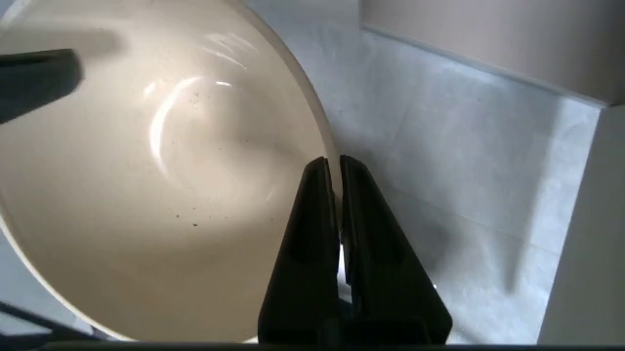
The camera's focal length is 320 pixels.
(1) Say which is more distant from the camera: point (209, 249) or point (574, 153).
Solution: point (574, 153)
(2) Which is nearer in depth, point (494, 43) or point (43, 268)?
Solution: It looks like point (43, 268) is nearer.
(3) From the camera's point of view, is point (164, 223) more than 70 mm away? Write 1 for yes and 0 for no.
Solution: 1
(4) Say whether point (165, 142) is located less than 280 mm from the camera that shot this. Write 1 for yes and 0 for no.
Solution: 1
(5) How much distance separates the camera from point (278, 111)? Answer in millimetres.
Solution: About 143 mm.
